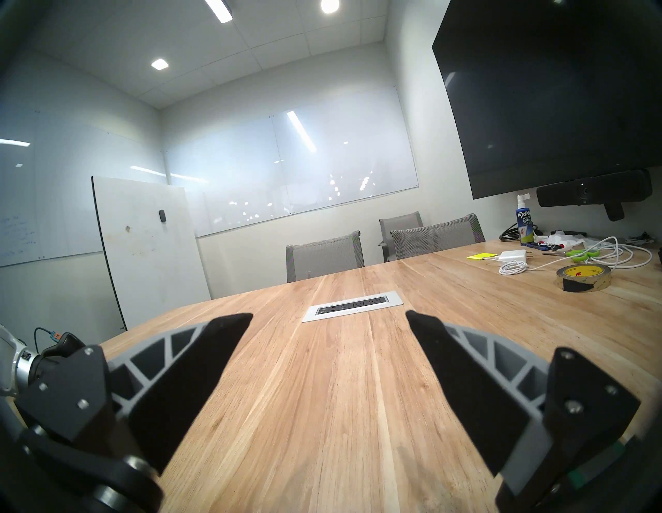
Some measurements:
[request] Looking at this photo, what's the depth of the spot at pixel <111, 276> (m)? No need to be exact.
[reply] 1.8
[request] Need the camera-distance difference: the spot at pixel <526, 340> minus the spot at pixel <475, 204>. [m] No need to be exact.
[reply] -1.4
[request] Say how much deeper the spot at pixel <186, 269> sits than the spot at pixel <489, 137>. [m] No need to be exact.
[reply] 1.7
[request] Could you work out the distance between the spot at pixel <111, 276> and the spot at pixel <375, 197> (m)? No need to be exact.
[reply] 2.7
